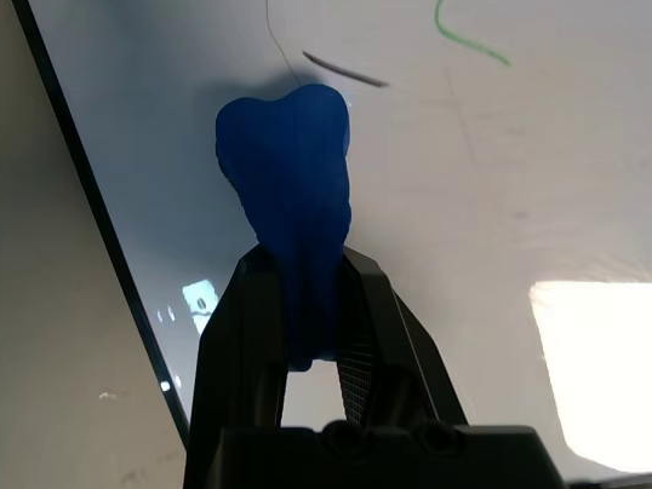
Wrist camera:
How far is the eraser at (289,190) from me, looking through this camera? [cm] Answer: 12.1 cm
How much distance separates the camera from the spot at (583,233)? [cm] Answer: 16.3 cm
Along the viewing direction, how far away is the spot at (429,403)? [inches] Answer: 3.4 in
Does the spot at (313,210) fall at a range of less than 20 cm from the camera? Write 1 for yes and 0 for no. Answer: 1
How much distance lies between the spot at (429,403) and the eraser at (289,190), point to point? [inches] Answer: 2.4 in
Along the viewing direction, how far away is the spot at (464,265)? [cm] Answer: 16.3 cm
